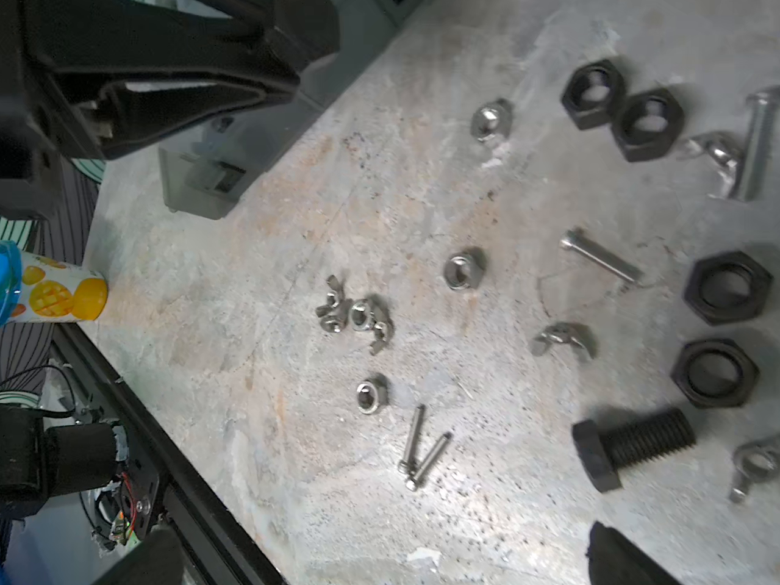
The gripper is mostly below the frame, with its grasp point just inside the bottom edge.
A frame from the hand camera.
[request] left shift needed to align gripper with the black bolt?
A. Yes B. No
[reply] B
